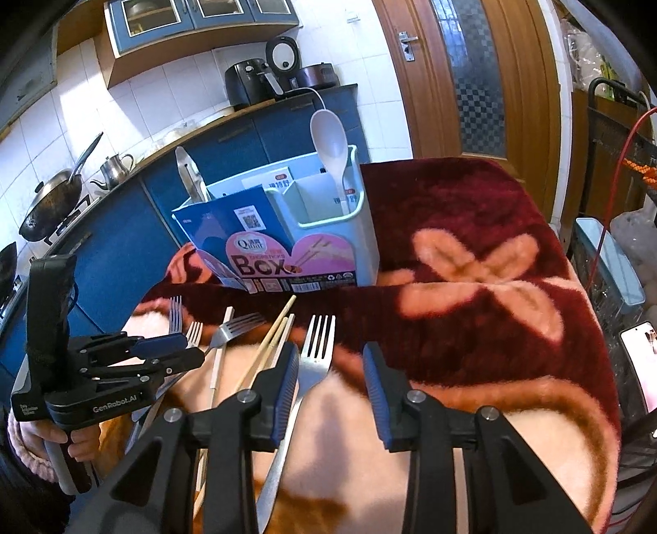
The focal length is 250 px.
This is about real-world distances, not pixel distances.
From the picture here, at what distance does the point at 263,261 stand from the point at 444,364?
165 millimetres

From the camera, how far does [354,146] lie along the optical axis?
0.181m

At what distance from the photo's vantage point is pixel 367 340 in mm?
179

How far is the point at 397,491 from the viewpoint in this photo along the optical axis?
0.100 metres

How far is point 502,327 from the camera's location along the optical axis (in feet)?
0.488

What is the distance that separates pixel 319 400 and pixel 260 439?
0.313ft

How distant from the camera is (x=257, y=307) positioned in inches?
9.34

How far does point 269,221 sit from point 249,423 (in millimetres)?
149

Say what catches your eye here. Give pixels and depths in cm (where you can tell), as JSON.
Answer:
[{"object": "white spoon", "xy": [333, 152], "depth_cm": 18.6}, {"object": "wire rack", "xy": [602, 88]}, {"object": "metal utensil", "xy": [189, 173], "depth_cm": 23.7}, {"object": "wok", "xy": [49, 206]}, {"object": "wooden door", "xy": [472, 74]}]

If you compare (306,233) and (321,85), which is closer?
(306,233)

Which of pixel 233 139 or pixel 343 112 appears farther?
pixel 343 112

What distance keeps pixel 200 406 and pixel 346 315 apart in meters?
0.146

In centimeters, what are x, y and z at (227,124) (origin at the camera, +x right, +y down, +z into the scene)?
(-35.1, -55.6, 68.8)

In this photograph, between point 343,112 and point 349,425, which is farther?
point 343,112

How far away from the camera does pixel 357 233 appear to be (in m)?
0.192

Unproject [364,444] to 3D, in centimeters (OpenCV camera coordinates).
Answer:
(2.1, 9.4, 12.7)

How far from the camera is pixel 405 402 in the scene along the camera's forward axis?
0.248ft

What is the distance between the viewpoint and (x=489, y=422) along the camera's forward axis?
0.061 m
